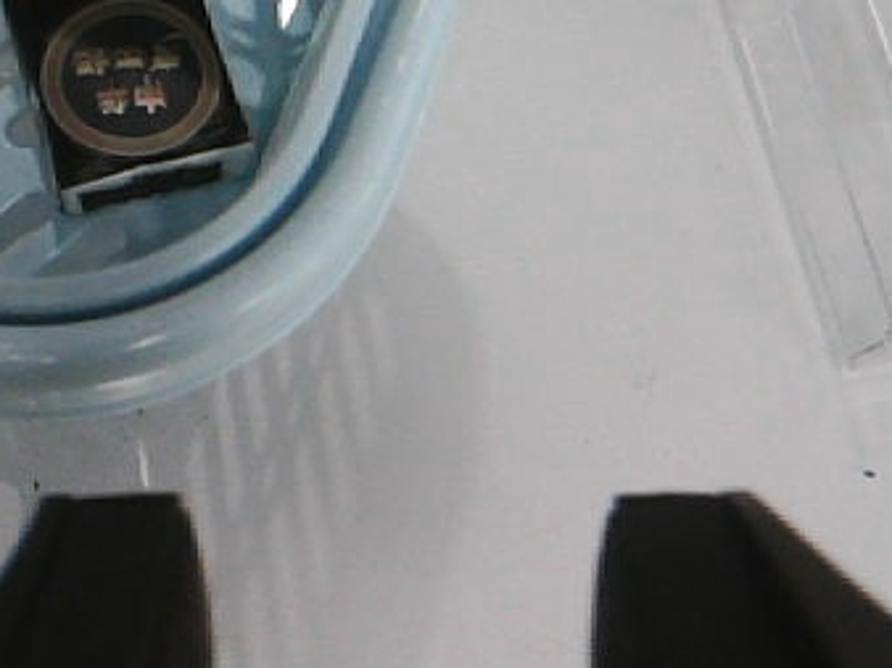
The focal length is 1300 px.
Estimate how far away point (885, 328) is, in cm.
41.0
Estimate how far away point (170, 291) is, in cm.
18.6
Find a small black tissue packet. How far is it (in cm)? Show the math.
Pixel: (109, 25)
Edge pixels: (33, 91), (216, 40)
Size in the image = sqrt((216 - 33)**2 + (91 - 40)**2) = 190 px
Physical size ~ 5.3 cm
Depth = focal length * physical size / size in the image = 1300 * 5.3 / 190 = 36.3 cm
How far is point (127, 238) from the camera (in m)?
0.374
